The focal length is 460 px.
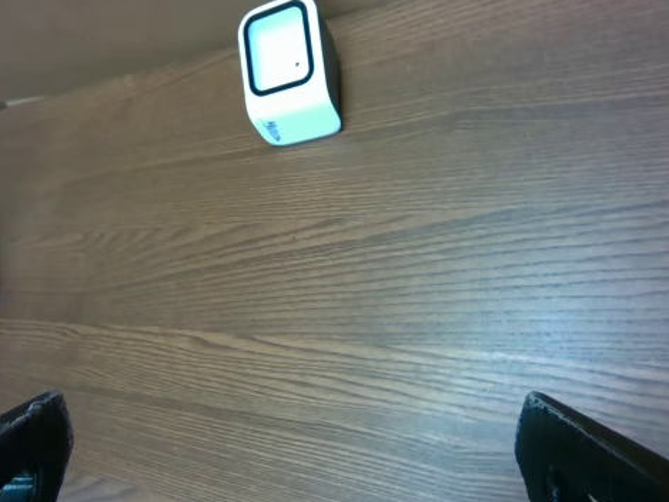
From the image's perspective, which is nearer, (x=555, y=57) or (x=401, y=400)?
(x=401, y=400)

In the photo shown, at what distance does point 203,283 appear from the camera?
1.642ft

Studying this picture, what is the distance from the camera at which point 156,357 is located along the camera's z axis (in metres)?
0.495

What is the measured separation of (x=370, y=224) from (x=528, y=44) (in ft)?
0.724

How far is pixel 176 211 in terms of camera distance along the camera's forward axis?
21.57 inches

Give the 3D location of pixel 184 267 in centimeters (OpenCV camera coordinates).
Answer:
(-17.2, 1.9, 51.7)

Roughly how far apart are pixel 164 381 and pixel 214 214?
0.192 m

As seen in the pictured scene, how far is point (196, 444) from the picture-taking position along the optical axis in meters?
0.446

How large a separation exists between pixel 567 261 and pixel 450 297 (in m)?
0.092

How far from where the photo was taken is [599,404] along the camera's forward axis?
1.122 ft

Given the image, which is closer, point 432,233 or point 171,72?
point 432,233

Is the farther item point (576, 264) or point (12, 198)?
point (12, 198)

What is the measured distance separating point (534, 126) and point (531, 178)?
0.165 ft

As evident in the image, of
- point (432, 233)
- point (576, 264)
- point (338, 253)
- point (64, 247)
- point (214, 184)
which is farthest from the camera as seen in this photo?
point (64, 247)

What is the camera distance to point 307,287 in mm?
453

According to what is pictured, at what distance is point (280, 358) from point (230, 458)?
0.105 metres

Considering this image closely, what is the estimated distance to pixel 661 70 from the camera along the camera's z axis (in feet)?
1.296

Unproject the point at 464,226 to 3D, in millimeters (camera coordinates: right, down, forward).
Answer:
(112, -22, 415)

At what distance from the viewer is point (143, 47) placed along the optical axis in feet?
2.080

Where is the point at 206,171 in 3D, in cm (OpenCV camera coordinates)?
(-15.6, -9.6, 54.9)

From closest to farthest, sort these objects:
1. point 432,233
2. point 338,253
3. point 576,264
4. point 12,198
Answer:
point 576,264, point 432,233, point 338,253, point 12,198

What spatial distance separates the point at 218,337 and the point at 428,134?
11.47 inches

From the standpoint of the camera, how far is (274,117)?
1.530 feet
